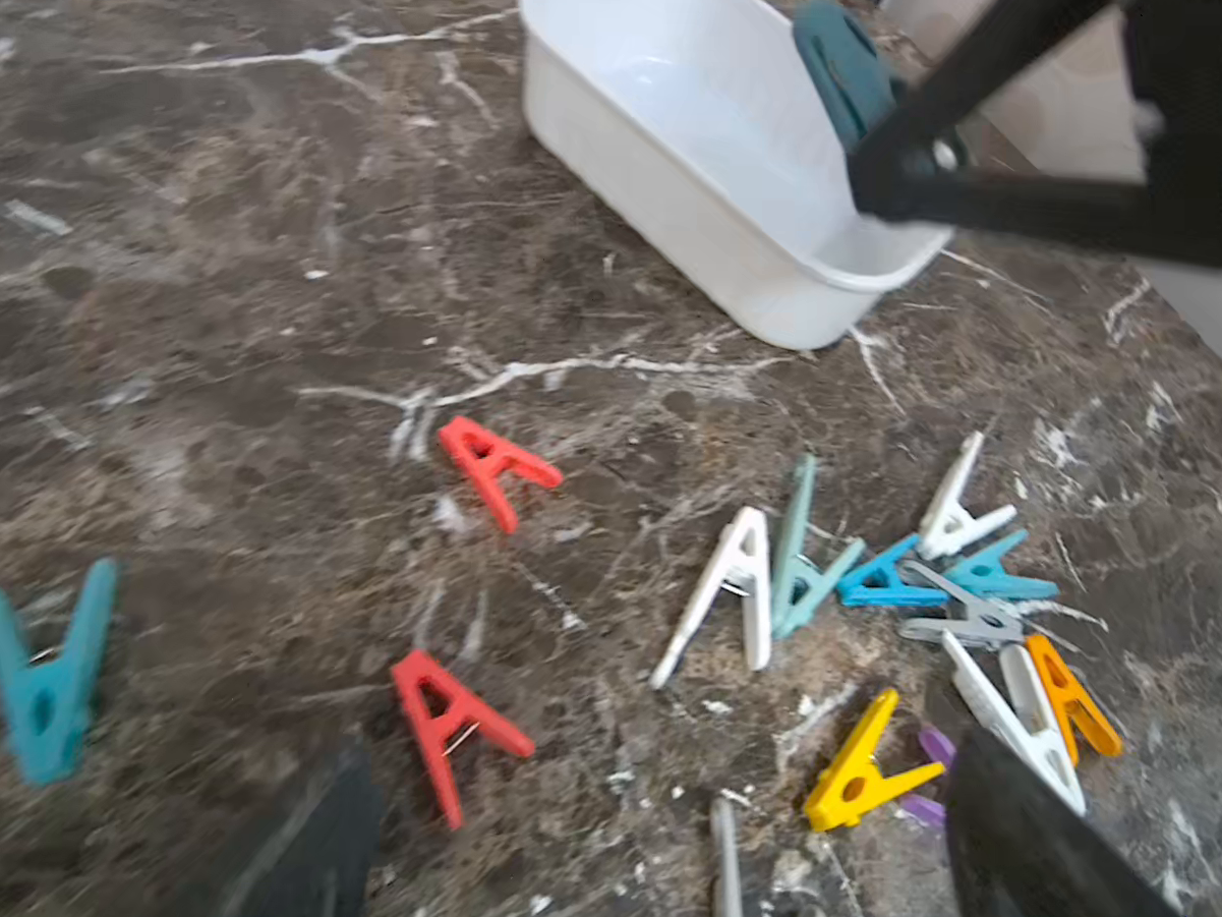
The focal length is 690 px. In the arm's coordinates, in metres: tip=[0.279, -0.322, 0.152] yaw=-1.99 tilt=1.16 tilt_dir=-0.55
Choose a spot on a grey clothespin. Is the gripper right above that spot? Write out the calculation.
Grey clothespin: at (993, 625)
Spot straight below the gripper: (517, 875)
Gap right in the picture ≈ 0.194 m
Gap up in the picture ≈ 0.089 m
Picture right, in the arm's axes = (cos(yaw), sin(yaw)) = (cos(-1.99), sin(-1.99)) = (-0.407, -0.913)
Picture up, in the arm's axes = (-sin(yaw), cos(yaw)) = (0.913, -0.407)
Move = gap right × picture right + gap up × picture up = 0.194 × (-0.407, -0.913) + 0.089 × (0.913, -0.407) = (0.002, -0.213) m
Target = tip + move = (0.279, -0.322) + (0.002, -0.213) = (0.281, -0.535) m
Length of the move = √(0.002² + (-0.213)²) = 0.213 m
Lined up (within 0.02 m)? 0.213 ≥ 0.02, so no
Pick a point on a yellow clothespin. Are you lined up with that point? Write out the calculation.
Yellow clothespin: at (1067, 693)
Spot straight below the gripper: (517, 875)
Gap right in the picture ≈ 0.219 m
Gap up in the picture ≈ 0.063 m
Picture right, in the arm's axes = (cos(yaw), sin(yaw)) = (cos(-1.99), sin(-1.99)) = (-0.407, -0.913)
Picture up, in the arm's axes = (-sin(yaw), cos(yaw)) = (0.913, -0.407)
Move = gap right × picture right + gap up × picture up = 0.219 × (-0.407, -0.913) + 0.063 × (0.913, -0.407) = (-0.032, -0.226) m
Target = tip + move = (0.279, -0.322) + (-0.032, -0.226) = (0.247, -0.548) m
Length of the move = √((-0.032)² + (-0.226)²) = 0.228 m
Lined up (within 0.02 m)? 0.228 ≥ 0.02, so no
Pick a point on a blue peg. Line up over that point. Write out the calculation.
Blue peg: at (44, 688)
Spot straight below the gripper: (517, 875)
Gap right in the picture ≈ -0.134 m
Gap up in the picture ≈ 0.036 m
Picture right, in the arm's axes = (cos(yaw), sin(yaw)) = (cos(-1.99), sin(-1.99)) = (-0.407, -0.913)
Picture up, in the arm's axes = (-sin(yaw), cos(yaw)) = (0.913, -0.407)
Move = gap right × picture right + gap up × picture up = -0.134 × (-0.407, -0.913) + 0.036 × (0.913, -0.407) = (0.087, 0.108) m
Target = tip + move = (0.279, -0.322) + (0.087, 0.108) = (0.366, -0.214) m
Length of the move = √(0.087² + 0.108²) = 0.139 m
Already lined up (within 0.02 m)? 0.139 ≥ 0.02, so no
